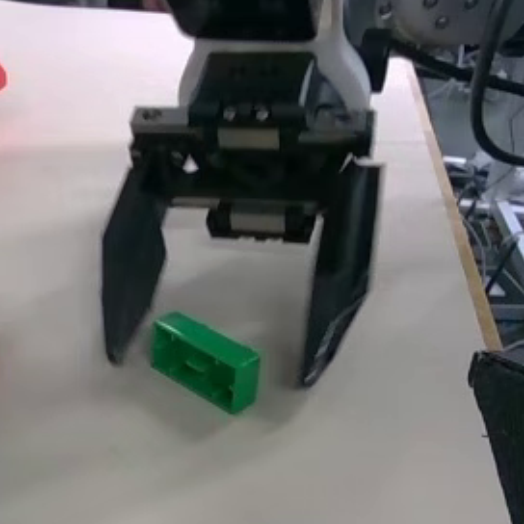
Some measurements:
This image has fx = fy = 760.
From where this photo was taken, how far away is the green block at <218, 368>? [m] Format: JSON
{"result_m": 0.213}

